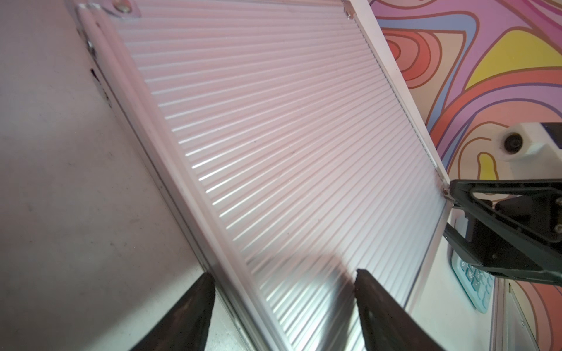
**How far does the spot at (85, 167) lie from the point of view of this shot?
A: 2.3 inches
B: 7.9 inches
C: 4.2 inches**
C

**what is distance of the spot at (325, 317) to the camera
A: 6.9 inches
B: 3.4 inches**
B

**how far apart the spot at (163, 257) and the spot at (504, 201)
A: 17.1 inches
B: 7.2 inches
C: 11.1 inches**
C

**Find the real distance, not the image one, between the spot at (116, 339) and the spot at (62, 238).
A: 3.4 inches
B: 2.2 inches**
B

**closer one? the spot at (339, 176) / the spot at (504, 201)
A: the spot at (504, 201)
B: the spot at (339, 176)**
B

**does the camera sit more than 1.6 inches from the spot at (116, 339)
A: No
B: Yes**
B

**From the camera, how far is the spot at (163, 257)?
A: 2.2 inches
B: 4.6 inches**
B

